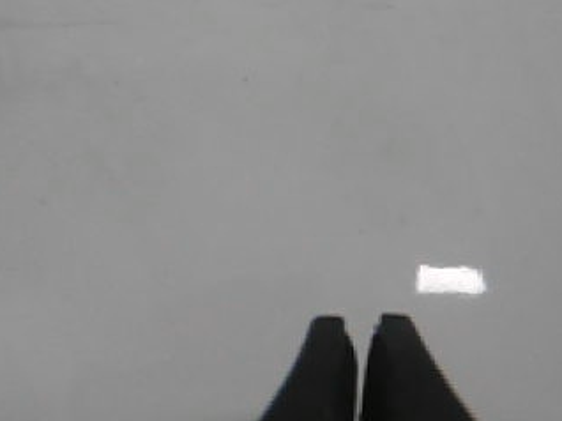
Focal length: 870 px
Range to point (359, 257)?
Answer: 16.4 cm.
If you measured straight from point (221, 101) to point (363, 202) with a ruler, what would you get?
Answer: 3.3 cm.
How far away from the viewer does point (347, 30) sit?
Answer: 16.6 cm.
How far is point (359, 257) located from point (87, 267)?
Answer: 5.1 cm.
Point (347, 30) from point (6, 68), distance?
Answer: 6.5 cm.
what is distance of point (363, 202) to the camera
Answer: 16.4 cm.
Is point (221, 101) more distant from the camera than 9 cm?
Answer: Yes.
